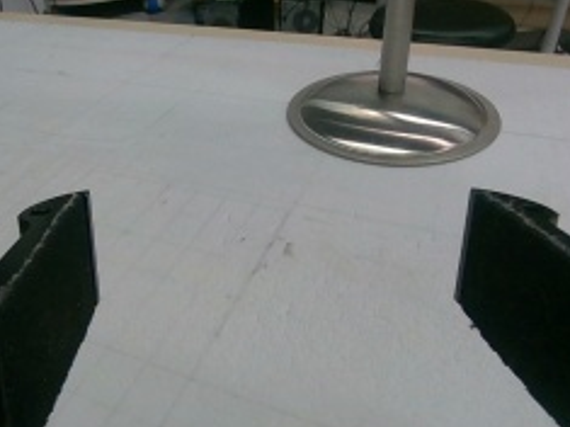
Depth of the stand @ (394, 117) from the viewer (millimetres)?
373 mm.

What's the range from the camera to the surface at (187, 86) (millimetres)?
447 mm.

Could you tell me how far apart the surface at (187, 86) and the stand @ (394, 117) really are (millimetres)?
180 mm.

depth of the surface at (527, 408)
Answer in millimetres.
206 mm.

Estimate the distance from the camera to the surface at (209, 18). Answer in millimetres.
1784 mm.

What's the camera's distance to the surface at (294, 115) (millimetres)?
392 mm.

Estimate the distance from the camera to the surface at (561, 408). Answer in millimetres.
82 mm.

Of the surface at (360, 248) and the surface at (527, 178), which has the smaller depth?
The surface at (360, 248).

